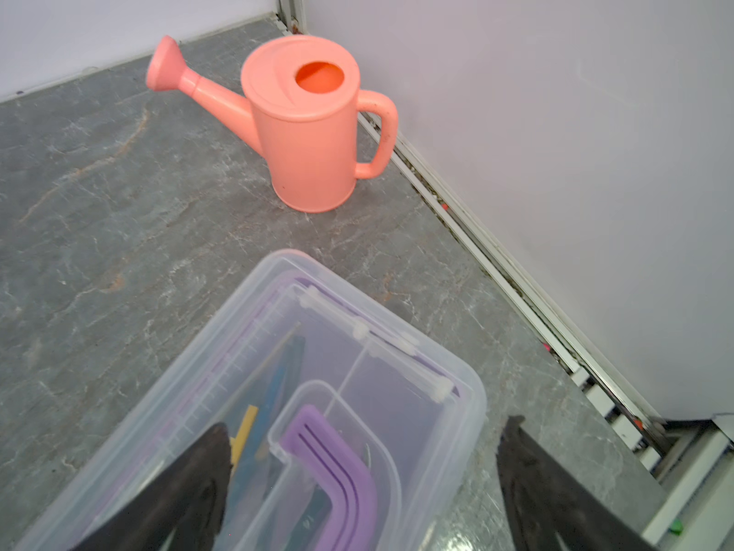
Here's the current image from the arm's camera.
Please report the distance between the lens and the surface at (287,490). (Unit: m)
0.237 metres.
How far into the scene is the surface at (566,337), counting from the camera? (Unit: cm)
30.4 centimetres.
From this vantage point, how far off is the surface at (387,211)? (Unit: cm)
34.6 centimetres.
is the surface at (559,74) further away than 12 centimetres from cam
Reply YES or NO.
YES.
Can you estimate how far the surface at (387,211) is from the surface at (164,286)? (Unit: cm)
24.0 centimetres.
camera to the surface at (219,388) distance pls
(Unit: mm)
264 millimetres.
